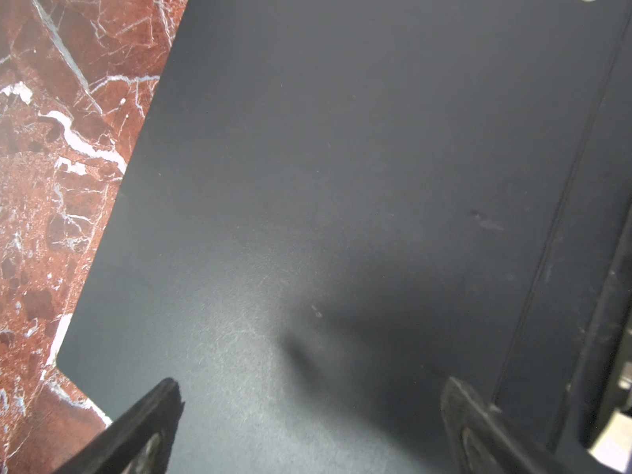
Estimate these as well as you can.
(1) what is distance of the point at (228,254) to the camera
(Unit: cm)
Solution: approx. 14.8 cm
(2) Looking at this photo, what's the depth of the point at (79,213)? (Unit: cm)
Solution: approx. 18.8 cm
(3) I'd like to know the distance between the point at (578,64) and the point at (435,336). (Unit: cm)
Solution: approx. 12.0 cm
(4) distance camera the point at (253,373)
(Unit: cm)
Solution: approx. 13.5 cm
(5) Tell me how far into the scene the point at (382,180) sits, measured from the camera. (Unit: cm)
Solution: approx. 12.9 cm
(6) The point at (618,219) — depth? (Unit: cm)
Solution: approx. 10.3 cm
